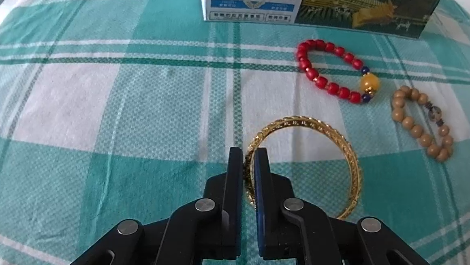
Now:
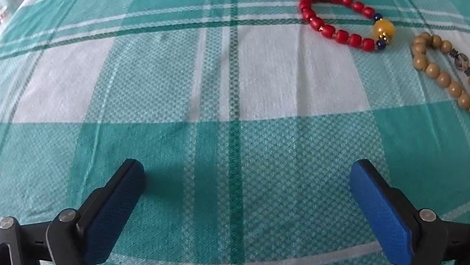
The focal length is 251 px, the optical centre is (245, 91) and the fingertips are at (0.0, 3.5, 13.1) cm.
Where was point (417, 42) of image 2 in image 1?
[398, 96]
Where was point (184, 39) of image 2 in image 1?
[190, 77]
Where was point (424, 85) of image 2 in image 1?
[399, 135]
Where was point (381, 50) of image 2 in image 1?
[365, 103]
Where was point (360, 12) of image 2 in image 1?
[350, 63]
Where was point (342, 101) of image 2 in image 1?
[329, 149]
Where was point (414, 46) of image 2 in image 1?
[394, 99]
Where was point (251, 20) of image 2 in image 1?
[253, 64]
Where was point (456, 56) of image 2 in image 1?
[430, 108]
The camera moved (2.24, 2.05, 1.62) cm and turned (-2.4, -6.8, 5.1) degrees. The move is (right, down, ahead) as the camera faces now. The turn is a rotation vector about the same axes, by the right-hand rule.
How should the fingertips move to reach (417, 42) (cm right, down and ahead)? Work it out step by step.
In image 1: (398, 96)
Lens distortion: too large to triangulate
Depth by eye ≈ 15.3 cm
Right of the camera ≈ 12.9 cm
Down from the camera ≈ -3.7 cm
Offset = (right, down, depth) − fingertips = (12.9, -3.7, 15.3) − (0.0, 3.5, 13.1) = (12.9, -7.2, 2.2) cm
Between the fingers? no
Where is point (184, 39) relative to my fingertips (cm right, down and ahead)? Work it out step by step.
In image 1: (190, 77)
Lens distortion: small
Corrected for the turn = (190, 77) rotated by (2.4, 6.8, -5.1) degrees = (219, 70)
Disparity in x = 219 − 184 = 35 px
Pixels from centre = 219 − 245 = -26 px
Depth = (focal length × move right − pixels from centre × move ahead) / disparity = (251 × 2.24 − (-26) × 1.62) / 35 = (562.24 − (-42.12)) / 35 = 604.36 / 35 = 17.3 cm
Right of the camera ≈ -4.4 cm
Down from the camera ≈ -3.7 cm
Offset = (right, down, depth) − fingertips = (-4.4, -3.7, 17.3) − (0.0, 3.5, 13.1) = (-4.4, -7.2, 4.2) cm
Between the fingers? no
